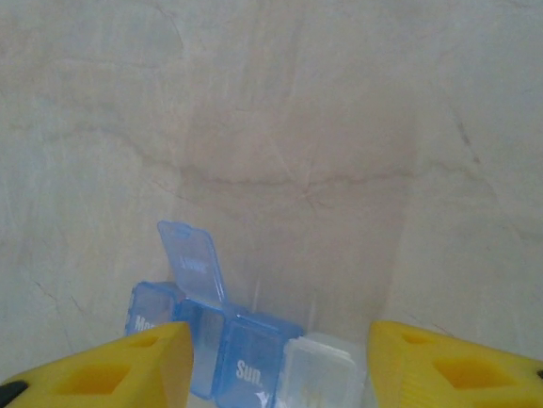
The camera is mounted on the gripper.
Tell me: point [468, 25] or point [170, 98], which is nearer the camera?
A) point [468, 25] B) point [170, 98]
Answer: A
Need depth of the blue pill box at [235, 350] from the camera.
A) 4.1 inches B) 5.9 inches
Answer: B
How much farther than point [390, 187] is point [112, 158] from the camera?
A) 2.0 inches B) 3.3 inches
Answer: B
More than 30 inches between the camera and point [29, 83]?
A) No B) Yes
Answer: A
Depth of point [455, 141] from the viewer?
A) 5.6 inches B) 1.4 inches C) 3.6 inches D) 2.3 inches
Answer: A
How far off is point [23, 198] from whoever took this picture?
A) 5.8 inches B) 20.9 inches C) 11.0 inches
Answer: C
